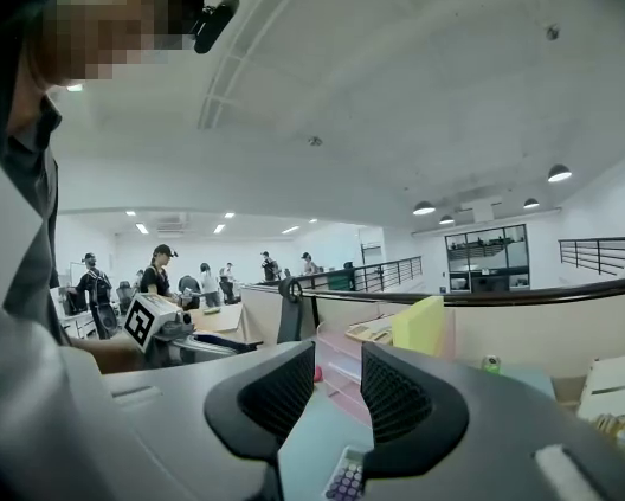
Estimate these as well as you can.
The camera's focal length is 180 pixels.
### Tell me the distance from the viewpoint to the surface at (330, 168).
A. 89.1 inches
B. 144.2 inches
B

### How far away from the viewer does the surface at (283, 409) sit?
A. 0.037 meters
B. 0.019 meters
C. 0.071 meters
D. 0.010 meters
C

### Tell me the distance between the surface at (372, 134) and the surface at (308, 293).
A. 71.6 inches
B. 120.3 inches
B

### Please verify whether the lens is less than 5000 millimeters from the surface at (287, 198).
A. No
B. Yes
B

